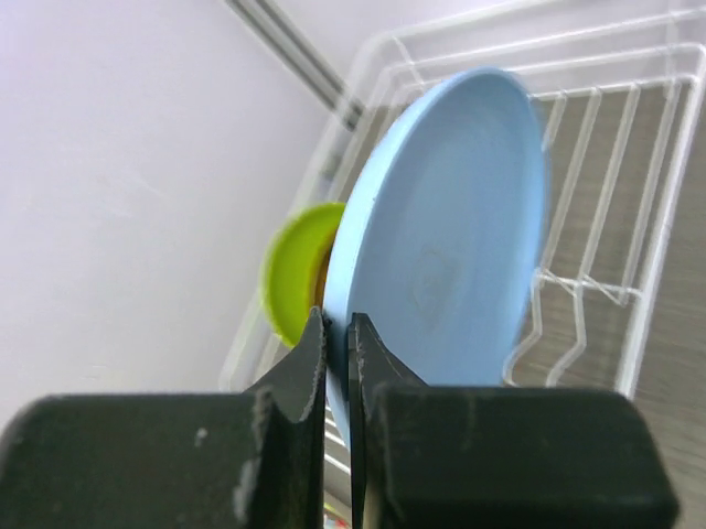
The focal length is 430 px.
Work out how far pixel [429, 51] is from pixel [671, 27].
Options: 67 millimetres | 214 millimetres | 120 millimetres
214 millimetres
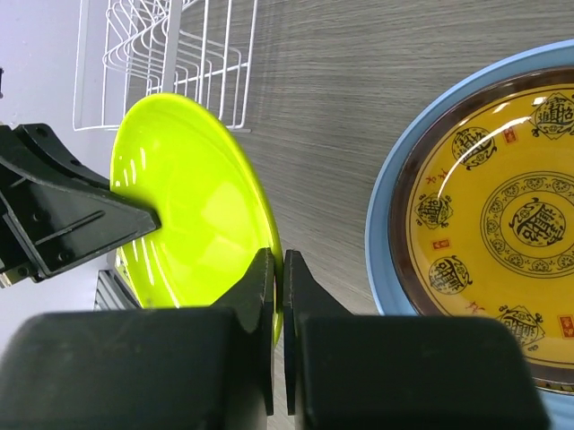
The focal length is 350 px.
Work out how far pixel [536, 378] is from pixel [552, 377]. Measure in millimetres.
7 millimetres
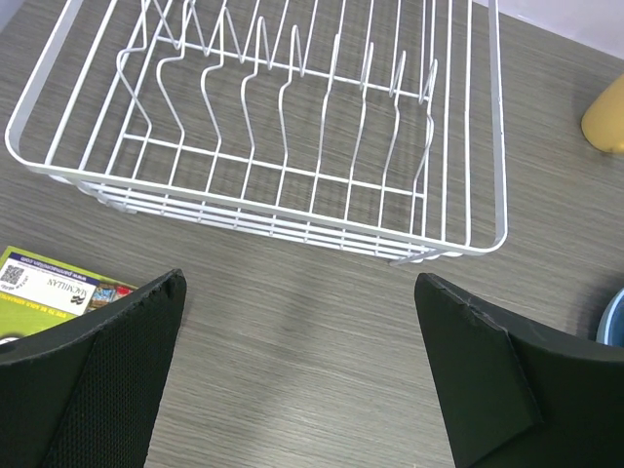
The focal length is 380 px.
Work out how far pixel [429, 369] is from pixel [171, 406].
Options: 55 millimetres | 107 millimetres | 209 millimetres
209 millimetres
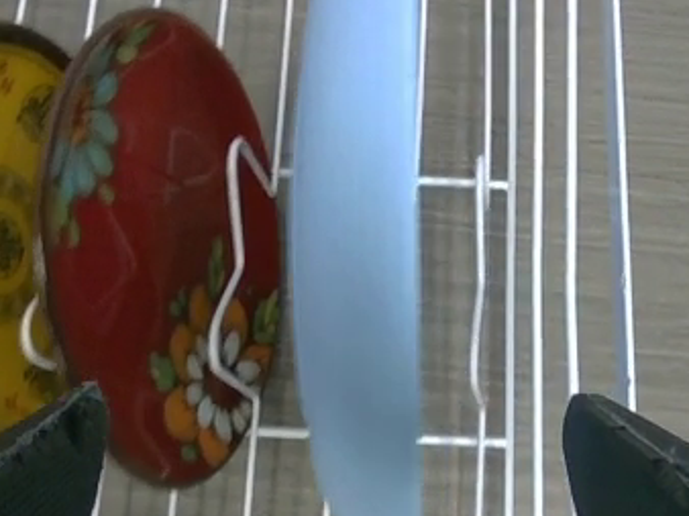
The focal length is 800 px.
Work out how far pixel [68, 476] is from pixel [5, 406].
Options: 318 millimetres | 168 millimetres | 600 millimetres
168 millimetres
